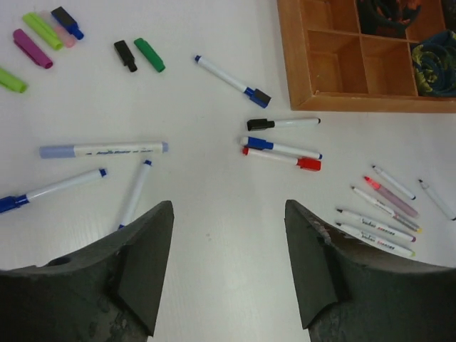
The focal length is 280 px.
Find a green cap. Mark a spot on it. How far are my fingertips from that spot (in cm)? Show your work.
Where the fingertips would meet: pixel (227, 206), depth ≈ 14.9 cm
Green cap: pixel (141, 44), depth ≈ 30.8 cm
Ahead = object depth - fingertip depth = 30.8 - 14.9 = 15.9 cm
Right of the fingertips ≈ -9.9 cm
Down from the fingertips ≈ -16.0 cm
Distance = sqrt(ahead^2 + right^2 + down^2) = sqrt(15.9^2 + (-9.9)^2 + (-16.0)^2) = 24.6 cm
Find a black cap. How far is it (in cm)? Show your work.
Position in the image: (124, 53)
Opposite edges: (118, 41), (134, 71)
Apparent size = sqrt((134 - 118)^2 + (71 - 41)^2) = 34 px
Actual size ≈ 3.6 cm
Depth = focal length * actual size / apparent size = 280 * 3.6 / 34 = 29.6 cm
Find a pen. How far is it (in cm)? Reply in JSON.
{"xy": [8, 203], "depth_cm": 24.6}
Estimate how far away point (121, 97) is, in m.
0.302
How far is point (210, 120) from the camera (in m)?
0.330
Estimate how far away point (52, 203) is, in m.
0.266
